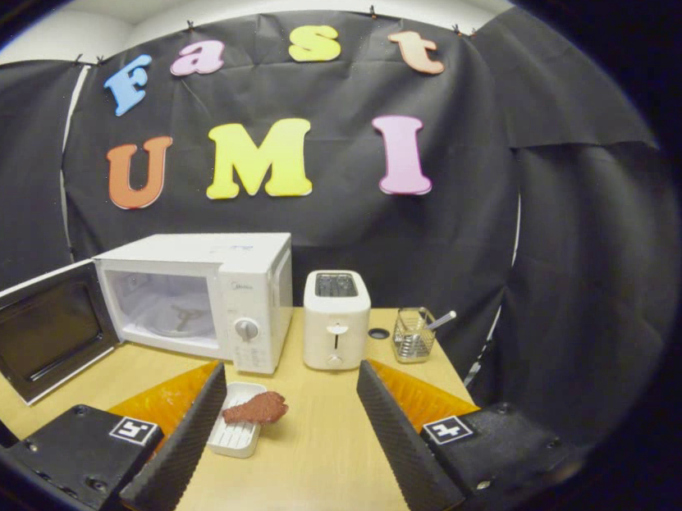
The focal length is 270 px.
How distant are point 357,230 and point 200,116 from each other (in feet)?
2.395

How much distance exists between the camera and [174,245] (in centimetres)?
54.7

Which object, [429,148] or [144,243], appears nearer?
[144,243]

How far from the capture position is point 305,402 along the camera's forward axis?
0.397 meters

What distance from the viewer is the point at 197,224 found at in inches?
32.25

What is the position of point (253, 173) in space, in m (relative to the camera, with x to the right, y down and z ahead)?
(-0.281, -0.315, 0.804)

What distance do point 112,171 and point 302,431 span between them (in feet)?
3.817

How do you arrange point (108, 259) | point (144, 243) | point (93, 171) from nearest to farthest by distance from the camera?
point (108, 259)
point (144, 243)
point (93, 171)

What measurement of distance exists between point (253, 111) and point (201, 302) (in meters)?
0.746

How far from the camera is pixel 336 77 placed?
0.739 meters

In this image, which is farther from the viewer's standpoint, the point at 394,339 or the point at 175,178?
the point at 175,178

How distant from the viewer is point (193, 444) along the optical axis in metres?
0.063

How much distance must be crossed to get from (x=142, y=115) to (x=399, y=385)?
1190 mm

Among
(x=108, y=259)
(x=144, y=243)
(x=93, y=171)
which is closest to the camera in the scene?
(x=108, y=259)

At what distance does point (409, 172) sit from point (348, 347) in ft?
2.070

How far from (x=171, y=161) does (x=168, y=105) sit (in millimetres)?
281

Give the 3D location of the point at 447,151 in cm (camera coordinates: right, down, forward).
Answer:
(38.2, -39.5, 78.6)

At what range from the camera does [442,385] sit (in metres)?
0.449

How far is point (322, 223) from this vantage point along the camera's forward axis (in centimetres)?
84.1

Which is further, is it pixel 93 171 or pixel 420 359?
pixel 93 171

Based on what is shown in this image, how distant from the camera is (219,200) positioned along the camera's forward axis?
0.812 metres

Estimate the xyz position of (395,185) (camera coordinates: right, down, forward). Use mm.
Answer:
(182, -252, 814)

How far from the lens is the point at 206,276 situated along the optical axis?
41.7 centimetres
